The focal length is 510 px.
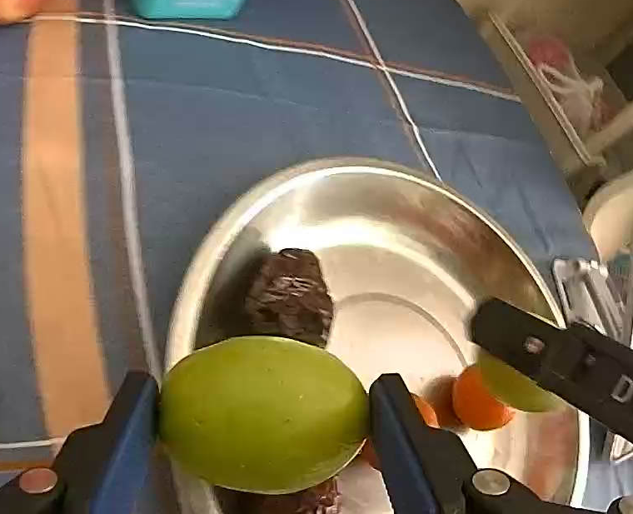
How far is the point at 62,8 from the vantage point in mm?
241

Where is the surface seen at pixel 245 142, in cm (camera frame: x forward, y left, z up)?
(25.4, 3.6, 5.8)

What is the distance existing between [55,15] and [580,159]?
483mm

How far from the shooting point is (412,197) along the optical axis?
267 mm

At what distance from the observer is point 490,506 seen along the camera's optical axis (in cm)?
7.2

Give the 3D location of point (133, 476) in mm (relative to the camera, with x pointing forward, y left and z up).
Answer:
(89, 35, -43)

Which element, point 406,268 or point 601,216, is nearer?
point 406,268

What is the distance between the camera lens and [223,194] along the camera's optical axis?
0.765 ft

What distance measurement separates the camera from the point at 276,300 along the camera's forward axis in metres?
0.20

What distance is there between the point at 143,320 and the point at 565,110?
1.630 ft

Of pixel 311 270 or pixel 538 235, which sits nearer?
pixel 311 270

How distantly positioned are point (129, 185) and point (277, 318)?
0.286ft

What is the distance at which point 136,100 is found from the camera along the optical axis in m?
0.23

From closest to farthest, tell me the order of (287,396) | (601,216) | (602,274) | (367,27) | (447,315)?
(287,396) → (447,315) → (602,274) → (367,27) → (601,216)

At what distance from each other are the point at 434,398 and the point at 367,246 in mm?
85

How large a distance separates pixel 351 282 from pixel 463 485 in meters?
0.18

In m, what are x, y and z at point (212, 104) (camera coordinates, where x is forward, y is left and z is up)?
(0.256, 0.053, 0.080)

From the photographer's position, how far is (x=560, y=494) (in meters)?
0.23

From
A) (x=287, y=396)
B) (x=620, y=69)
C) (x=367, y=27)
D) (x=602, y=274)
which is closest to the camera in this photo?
(x=287, y=396)

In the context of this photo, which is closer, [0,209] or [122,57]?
[0,209]

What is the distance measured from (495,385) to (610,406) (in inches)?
3.26

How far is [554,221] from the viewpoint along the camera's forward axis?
1.260ft

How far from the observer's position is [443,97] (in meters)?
0.38
